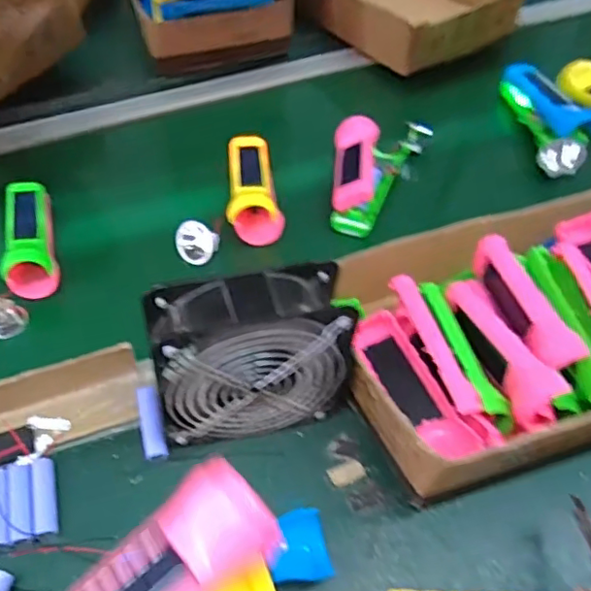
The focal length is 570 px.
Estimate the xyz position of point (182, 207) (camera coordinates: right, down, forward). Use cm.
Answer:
(-20.2, -14.5, 101.2)

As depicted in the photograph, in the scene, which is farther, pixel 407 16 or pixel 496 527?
pixel 407 16

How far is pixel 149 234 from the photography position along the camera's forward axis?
3.298 ft

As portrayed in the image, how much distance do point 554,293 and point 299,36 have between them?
0.684m

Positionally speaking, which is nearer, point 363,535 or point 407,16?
point 363,535

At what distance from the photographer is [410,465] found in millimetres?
437

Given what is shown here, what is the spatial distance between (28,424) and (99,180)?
0.559 metres

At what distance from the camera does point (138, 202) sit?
0.980 meters

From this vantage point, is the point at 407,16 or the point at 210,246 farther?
the point at 407,16

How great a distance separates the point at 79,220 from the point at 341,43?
0.500m

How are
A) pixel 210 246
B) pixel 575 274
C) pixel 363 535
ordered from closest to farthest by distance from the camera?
pixel 363 535
pixel 575 274
pixel 210 246

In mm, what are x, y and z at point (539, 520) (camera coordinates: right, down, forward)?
(197, 189, 478)

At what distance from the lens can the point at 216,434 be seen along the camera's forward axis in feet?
1.521

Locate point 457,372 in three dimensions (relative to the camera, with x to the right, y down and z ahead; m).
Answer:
(0.127, 0.067, 0.479)

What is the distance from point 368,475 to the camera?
481 mm

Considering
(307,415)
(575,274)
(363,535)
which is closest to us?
(363,535)

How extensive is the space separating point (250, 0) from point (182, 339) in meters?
0.657

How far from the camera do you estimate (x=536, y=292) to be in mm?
511

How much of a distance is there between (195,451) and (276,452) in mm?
70

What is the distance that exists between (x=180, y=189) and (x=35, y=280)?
456 millimetres

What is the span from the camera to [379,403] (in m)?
0.440

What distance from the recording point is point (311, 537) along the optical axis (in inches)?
16.85

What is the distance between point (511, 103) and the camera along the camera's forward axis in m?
0.871
